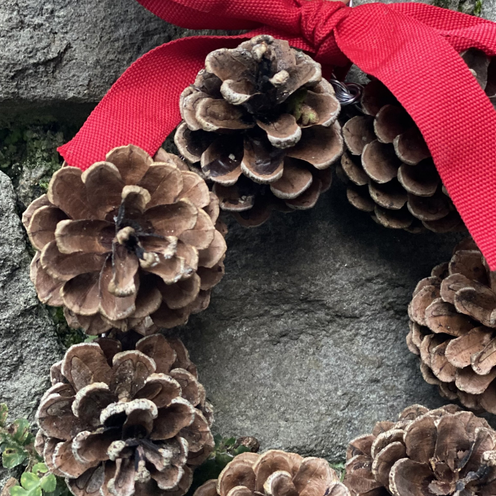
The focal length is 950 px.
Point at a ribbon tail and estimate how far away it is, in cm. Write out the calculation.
Pixel: (142, 101)
Opposite edges: (69, 164), (241, 35)
Size in pixels = √((241 - 69)² + (164 - 35)²) = 215 px
Real size ≈ 7.6 cm
Depth = focal length · real size / size in pixels = 950 · 7.6 / 215 = 33.6 cm
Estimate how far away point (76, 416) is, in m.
0.304
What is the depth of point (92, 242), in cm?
30.4
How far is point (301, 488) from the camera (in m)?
0.317
